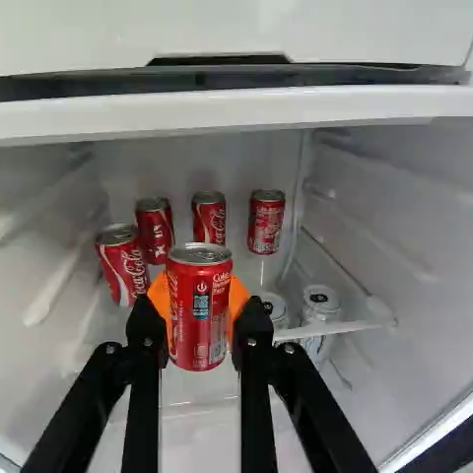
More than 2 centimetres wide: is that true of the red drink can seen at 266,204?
yes
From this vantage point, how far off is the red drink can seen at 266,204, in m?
0.366
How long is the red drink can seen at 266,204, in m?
0.110
